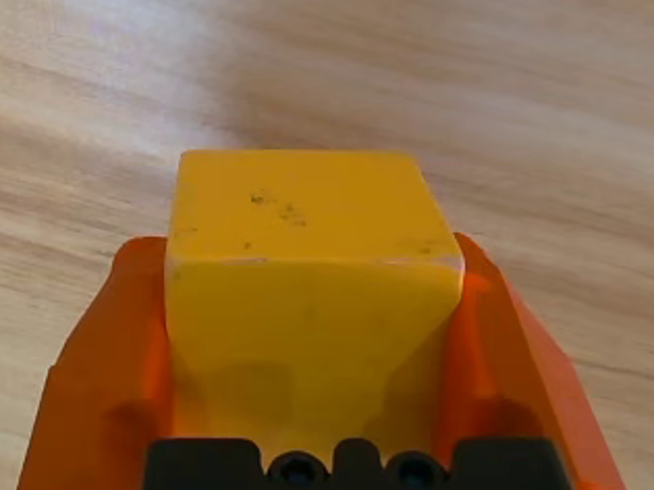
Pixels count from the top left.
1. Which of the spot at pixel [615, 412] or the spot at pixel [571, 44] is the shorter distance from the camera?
The spot at pixel [571, 44]
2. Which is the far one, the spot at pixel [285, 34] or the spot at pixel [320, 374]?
The spot at pixel [285, 34]
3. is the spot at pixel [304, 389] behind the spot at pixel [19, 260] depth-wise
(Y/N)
N
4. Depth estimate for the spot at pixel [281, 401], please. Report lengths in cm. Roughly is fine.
13 cm
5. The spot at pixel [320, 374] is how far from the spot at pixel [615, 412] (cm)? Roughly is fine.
13 cm
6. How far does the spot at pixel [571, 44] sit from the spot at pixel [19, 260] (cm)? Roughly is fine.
14 cm
